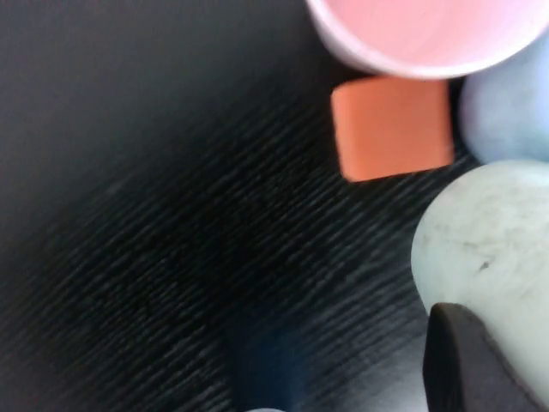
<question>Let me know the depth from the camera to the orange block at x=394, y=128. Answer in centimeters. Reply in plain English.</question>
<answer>The range from the camera to the orange block at x=394, y=128 is 21.5cm.</answer>
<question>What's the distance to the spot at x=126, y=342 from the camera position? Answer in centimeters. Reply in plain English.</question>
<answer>The scene depth at the spot at x=126, y=342 is 27.0cm.</answer>
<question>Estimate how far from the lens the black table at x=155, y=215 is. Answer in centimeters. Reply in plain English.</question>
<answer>The estimated depth of the black table at x=155, y=215 from the camera is 26.4cm.</answer>
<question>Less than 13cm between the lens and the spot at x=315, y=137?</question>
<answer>No.</answer>
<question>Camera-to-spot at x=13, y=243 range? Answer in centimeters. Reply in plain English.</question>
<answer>In camera coordinates, the spot at x=13, y=243 has a depth of 26.7cm.</answer>
